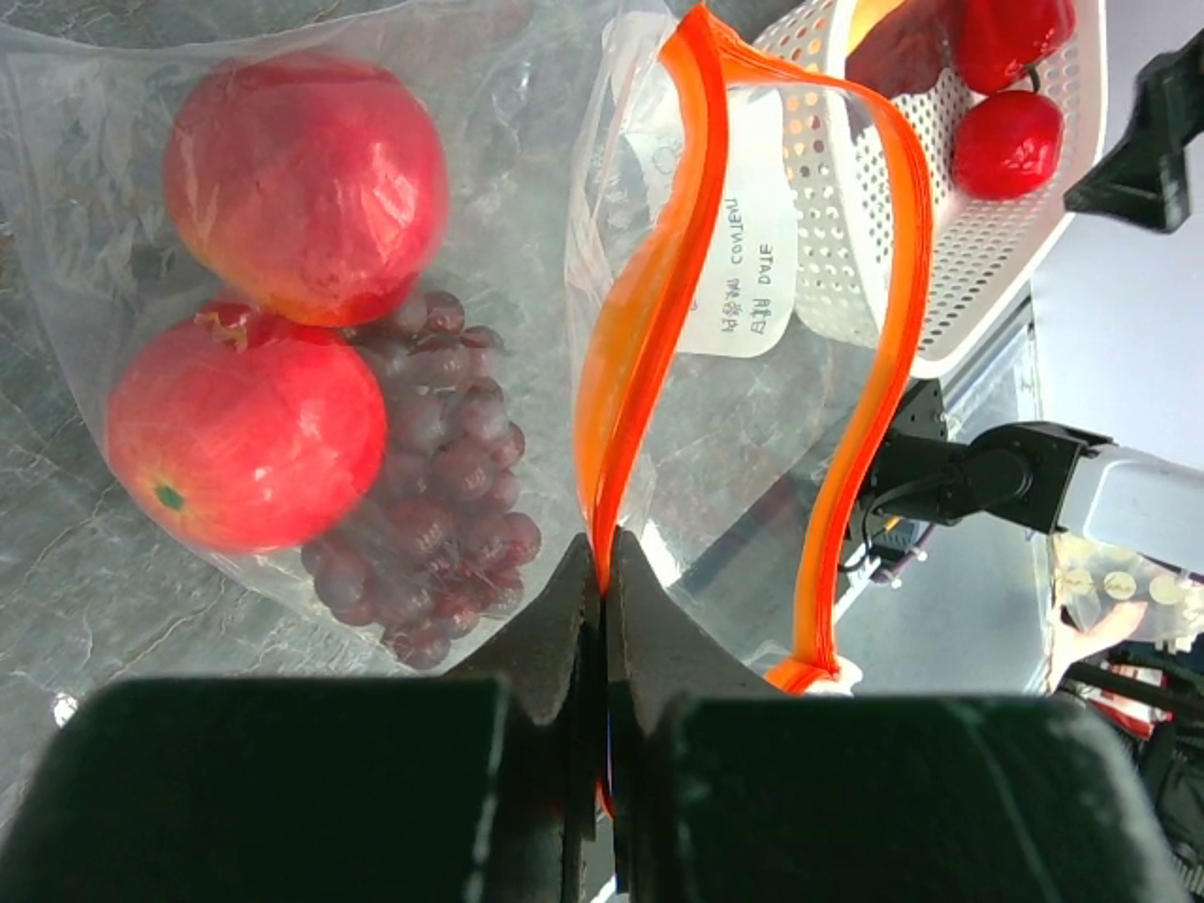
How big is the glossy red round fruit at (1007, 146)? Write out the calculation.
Real span ~ 7.6 cm
Edge pixels: (1004, 199), (1012, 90)
Span in pixels = sqrt((1012 - 1004)**2 + (199 - 90)**2) = 109 px
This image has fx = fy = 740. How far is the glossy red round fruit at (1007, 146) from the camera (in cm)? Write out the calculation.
Distance from the camera = focal length * real span / span in pixels = 740 * 7.6 / 109 = 51.6 cm
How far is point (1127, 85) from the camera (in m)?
0.581
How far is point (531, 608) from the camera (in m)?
0.103
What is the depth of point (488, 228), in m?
0.334
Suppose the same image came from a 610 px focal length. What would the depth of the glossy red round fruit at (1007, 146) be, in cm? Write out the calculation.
Distance from the camera = focal length * real span / span in pixels = 610 * 7.6 / 109 = 42.5 cm
